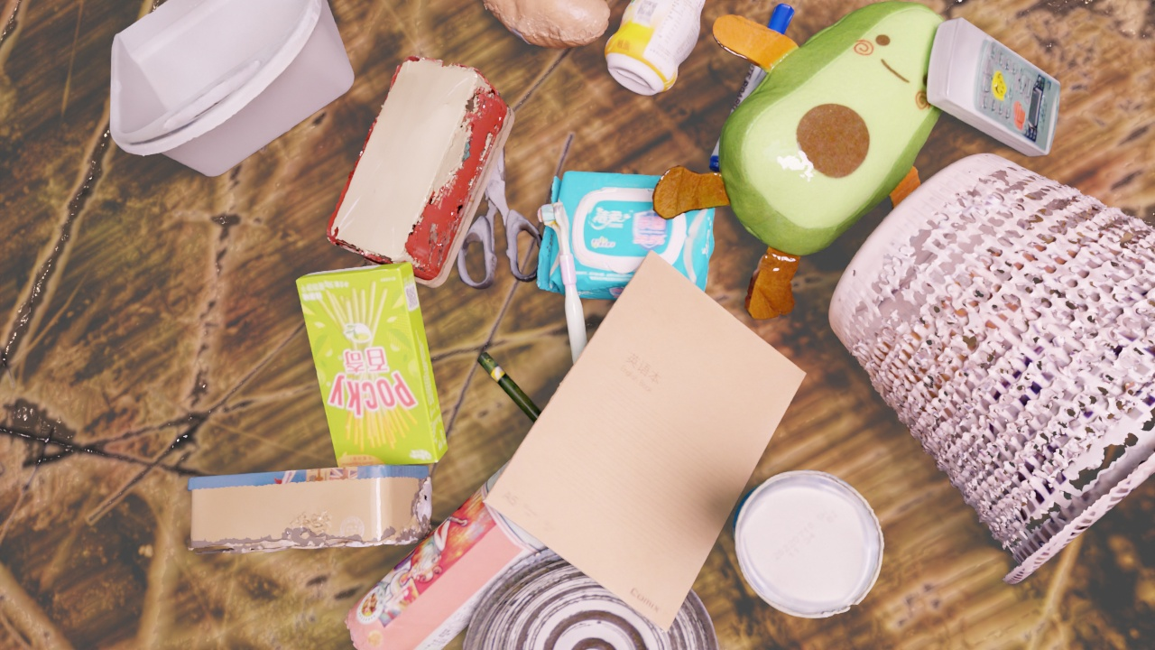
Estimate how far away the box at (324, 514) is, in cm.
62.7
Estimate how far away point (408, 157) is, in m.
0.623
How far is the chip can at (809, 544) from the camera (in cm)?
49.4
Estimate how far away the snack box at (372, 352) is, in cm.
63.6
